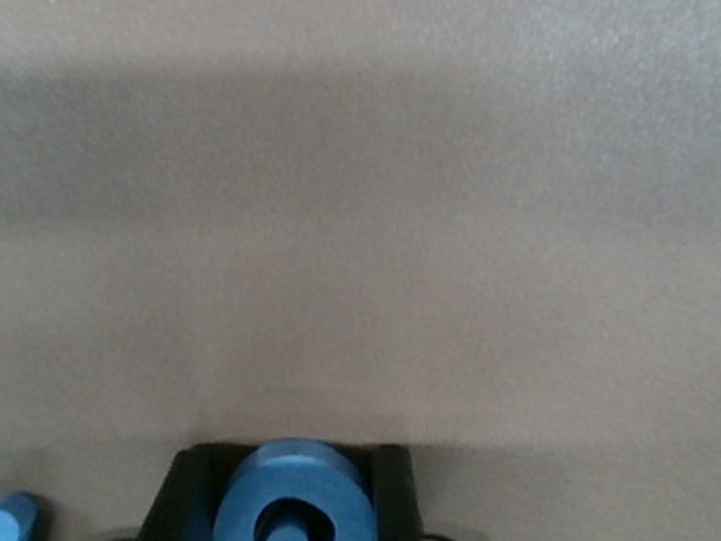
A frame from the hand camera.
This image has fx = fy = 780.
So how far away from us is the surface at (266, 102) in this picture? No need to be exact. 143 mm
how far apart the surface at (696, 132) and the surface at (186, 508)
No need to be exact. 115 mm
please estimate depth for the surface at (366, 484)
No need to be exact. 155 mm
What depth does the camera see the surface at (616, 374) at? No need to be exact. 154 mm
